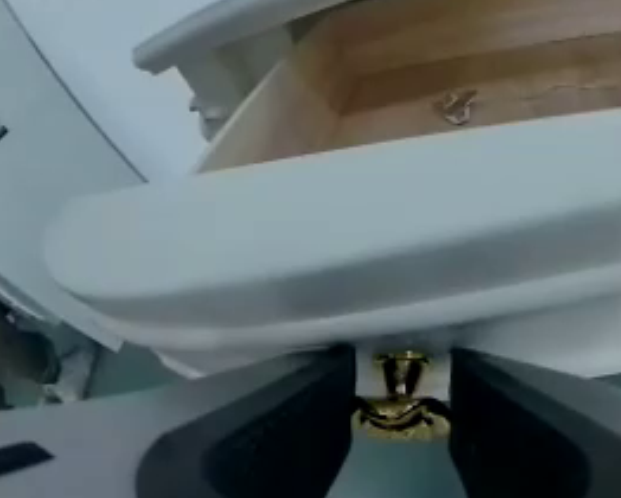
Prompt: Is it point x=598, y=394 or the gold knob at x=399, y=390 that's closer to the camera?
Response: Point x=598, y=394

